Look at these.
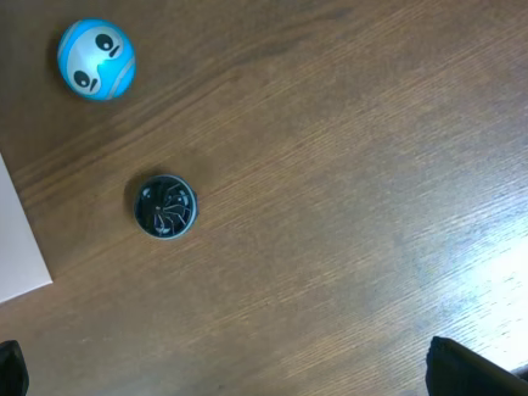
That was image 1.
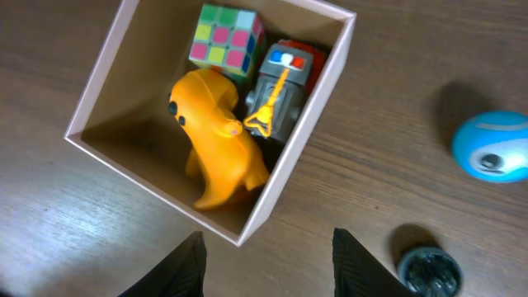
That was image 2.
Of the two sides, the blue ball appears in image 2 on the right.
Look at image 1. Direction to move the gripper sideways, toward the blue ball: left.
